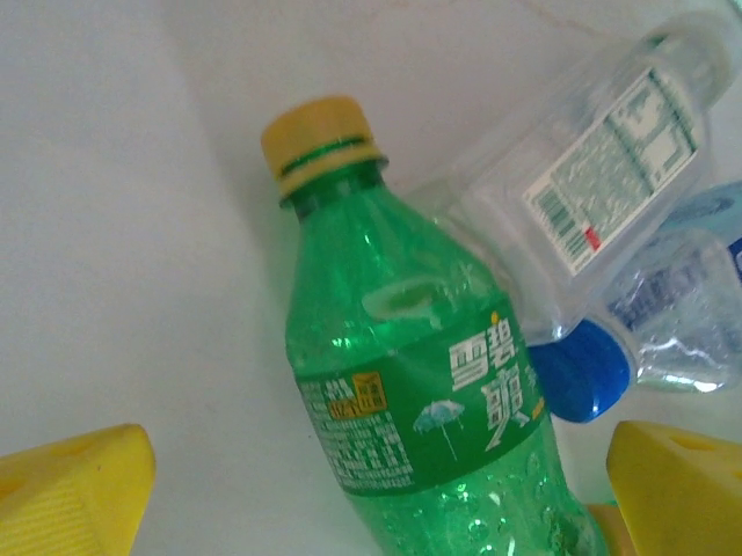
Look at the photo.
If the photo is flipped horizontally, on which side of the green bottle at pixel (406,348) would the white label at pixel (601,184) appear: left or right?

Left.

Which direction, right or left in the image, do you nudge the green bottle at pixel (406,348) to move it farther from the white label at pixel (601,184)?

Left.

